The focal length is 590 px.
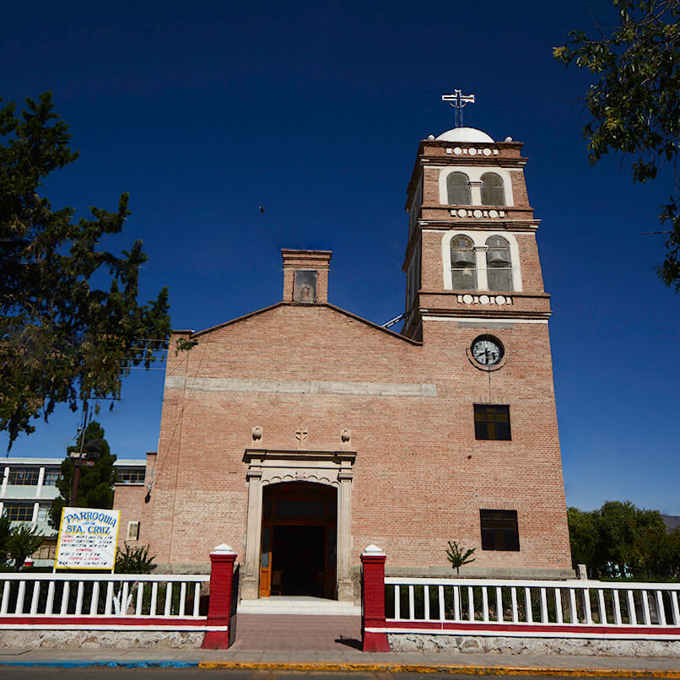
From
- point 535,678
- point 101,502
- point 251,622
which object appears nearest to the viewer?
point 535,678

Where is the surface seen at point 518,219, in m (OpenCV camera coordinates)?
(6.72, -4.52, 22.28)

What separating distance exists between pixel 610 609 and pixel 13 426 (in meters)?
14.0

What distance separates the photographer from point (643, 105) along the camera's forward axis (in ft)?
30.0

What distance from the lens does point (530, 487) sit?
60.7ft

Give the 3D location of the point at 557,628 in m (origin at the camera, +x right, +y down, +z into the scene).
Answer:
(3.64, 4.83, 9.85)

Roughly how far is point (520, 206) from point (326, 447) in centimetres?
1189

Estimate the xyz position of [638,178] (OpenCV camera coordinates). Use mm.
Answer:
(4856, -2628, 9690)

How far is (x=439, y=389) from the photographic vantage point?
19587 millimetres

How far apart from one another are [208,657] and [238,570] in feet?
7.82

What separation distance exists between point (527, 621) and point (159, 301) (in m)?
12.9

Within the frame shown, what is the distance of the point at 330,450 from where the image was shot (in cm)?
1849

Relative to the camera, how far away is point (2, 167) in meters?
16.8

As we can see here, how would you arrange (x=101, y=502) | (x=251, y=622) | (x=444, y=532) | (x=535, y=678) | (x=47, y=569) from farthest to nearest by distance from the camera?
(x=101, y=502) → (x=47, y=569) → (x=444, y=532) → (x=251, y=622) → (x=535, y=678)

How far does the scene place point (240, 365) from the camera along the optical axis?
765 inches

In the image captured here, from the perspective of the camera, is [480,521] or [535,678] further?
[480,521]

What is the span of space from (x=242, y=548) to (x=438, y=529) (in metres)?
5.95

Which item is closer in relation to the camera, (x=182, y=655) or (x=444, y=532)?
(x=182, y=655)

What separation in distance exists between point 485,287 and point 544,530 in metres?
8.51

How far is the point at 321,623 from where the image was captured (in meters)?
13.6

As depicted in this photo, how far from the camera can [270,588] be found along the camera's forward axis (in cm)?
1815

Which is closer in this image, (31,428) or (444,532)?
(31,428)

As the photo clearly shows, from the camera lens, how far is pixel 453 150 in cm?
2368
